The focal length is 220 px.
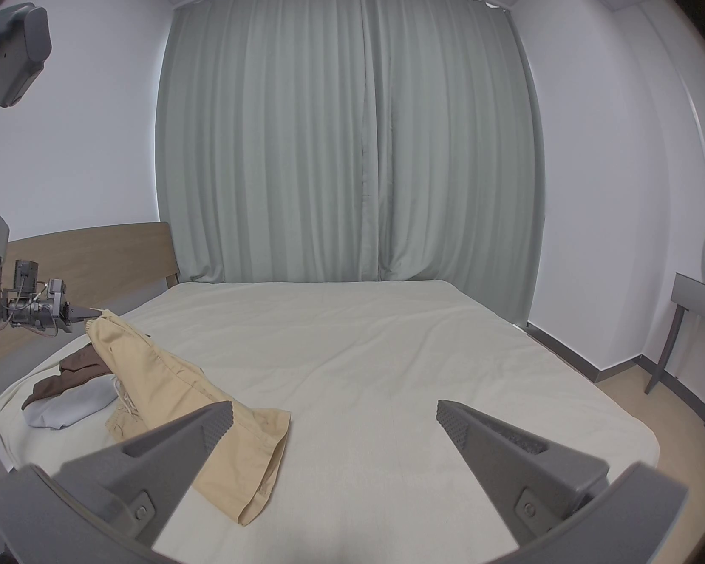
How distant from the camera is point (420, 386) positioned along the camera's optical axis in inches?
19.22

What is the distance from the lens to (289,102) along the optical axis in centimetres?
115.2

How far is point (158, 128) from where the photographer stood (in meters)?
1.030

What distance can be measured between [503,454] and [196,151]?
1815 millimetres

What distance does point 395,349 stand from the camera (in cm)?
66.1

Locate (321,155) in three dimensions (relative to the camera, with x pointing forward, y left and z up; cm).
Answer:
(126.1, 17.9, 78.5)

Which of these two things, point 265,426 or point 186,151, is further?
point 186,151

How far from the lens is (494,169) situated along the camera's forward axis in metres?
1.271

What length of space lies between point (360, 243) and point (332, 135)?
718 millimetres

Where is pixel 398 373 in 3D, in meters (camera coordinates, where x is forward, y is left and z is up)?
(0.544, -0.123, -0.237)

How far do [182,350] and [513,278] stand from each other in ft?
6.551

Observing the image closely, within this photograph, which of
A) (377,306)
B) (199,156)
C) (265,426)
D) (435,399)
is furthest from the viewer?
(199,156)

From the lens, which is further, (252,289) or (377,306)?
(252,289)

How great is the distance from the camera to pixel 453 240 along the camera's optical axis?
4.663 ft

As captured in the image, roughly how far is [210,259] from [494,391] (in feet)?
5.611

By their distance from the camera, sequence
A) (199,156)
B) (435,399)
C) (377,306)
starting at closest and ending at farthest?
(435,399) < (377,306) < (199,156)

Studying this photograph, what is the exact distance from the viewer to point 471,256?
1464 mm

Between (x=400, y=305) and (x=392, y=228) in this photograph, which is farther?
(x=392, y=228)

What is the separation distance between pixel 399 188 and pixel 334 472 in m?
1.409

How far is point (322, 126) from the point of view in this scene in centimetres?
121.3

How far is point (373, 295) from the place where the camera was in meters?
1.176

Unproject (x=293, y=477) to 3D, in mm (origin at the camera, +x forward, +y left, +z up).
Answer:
(271, 90, -314)

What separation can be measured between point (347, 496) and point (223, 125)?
1.841 meters
